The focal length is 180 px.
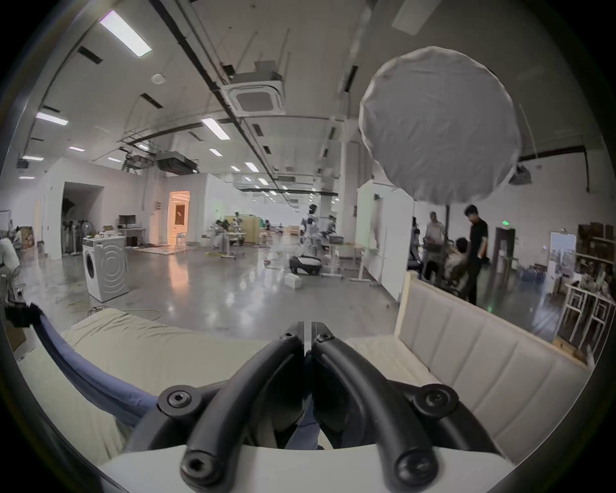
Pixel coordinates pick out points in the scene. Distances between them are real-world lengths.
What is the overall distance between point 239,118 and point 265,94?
1934 mm

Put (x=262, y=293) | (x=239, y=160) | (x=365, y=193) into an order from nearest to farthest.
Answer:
(x=262, y=293), (x=365, y=193), (x=239, y=160)

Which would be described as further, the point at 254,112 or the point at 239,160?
the point at 239,160

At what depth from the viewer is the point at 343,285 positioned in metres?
3.360

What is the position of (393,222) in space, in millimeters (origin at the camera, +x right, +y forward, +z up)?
(1445, 2858, 402)

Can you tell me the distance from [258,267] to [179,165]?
5.020 m

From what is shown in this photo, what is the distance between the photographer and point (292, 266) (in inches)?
152.10

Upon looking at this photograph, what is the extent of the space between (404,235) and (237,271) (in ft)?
11.122

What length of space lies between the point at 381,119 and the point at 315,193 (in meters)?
6.640

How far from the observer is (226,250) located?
5.660 m

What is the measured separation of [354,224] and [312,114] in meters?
4.141

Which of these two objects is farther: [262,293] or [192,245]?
[192,245]

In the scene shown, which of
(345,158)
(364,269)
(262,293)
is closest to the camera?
(262,293)

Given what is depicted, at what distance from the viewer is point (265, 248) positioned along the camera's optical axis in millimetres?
6772

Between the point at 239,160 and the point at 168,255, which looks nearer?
the point at 168,255

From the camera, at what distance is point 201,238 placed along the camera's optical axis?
6.119 metres

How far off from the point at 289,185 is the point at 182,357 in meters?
7.572

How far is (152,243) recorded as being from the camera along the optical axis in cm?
541.5

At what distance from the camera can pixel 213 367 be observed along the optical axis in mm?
573

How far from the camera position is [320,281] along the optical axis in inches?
138.01

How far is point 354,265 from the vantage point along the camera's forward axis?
4954 mm

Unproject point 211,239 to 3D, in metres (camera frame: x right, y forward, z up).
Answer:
(-3.503, 5.991, 0.254)

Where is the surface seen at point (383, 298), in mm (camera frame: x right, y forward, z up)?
(1207, 2700, -842)
